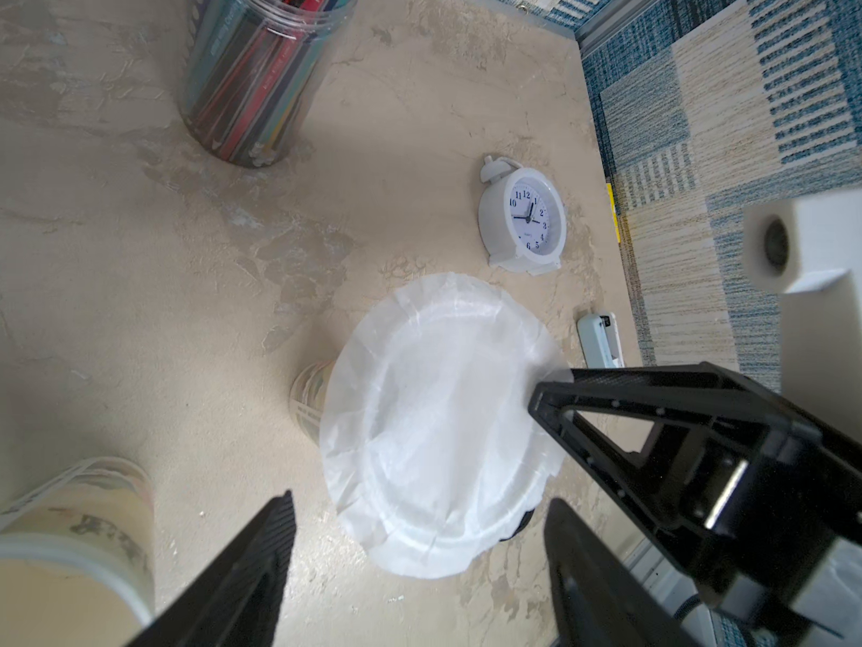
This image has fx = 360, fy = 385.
- distance, fingertips to the white clock: 373 mm.
